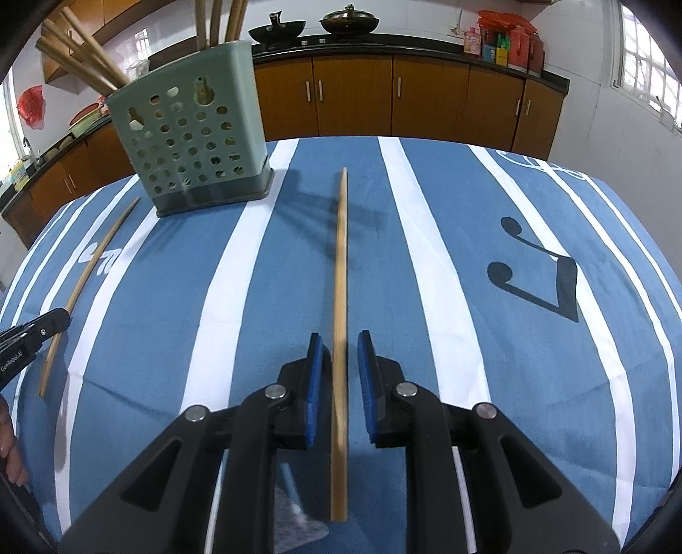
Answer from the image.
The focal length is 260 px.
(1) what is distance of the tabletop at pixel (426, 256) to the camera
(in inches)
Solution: It's roughly 6.7 inches from the lens.
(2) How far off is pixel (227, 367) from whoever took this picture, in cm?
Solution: Roughly 12.4 centimeters.
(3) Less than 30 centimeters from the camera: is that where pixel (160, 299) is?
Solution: Yes.
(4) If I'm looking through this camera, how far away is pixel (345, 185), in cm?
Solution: Close to 22.4 centimeters.
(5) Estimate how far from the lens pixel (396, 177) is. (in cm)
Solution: That's 24.0 centimeters.
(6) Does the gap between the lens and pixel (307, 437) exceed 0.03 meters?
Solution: Yes.
